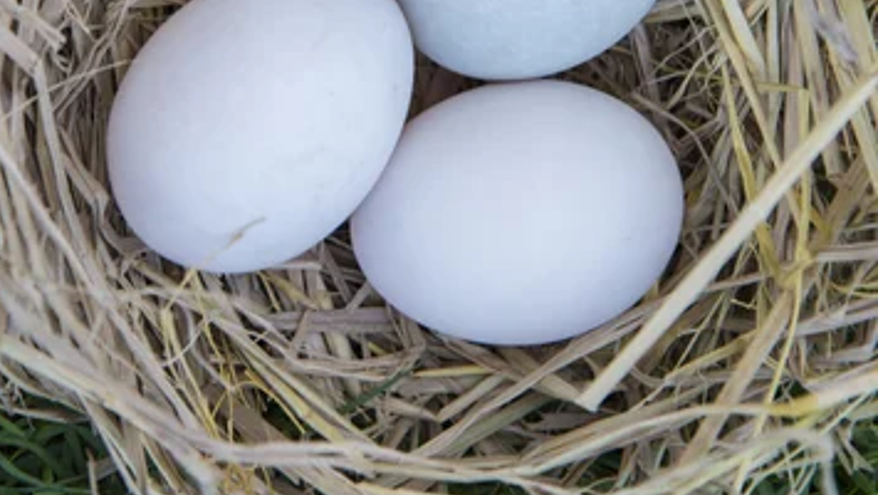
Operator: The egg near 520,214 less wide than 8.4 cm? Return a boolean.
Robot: true
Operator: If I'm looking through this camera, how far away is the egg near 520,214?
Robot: 41.2 cm from the camera.
